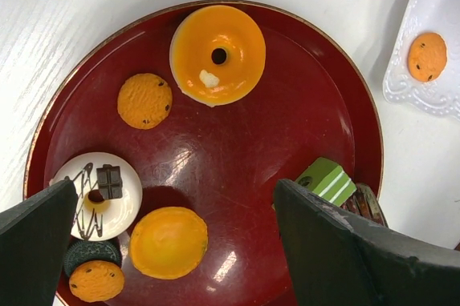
Looking at the image, the green-and-white striped cake near <323, 183> is positioned relative to the tray near <282, 94> in this vertical direction: down.
Increasing the gripper's distance from the green-and-white striped cake near <323, 183> requires a lateral move to the left.
With respect to the tray near <282, 94>, the fingertips show up on the left side of the frame.
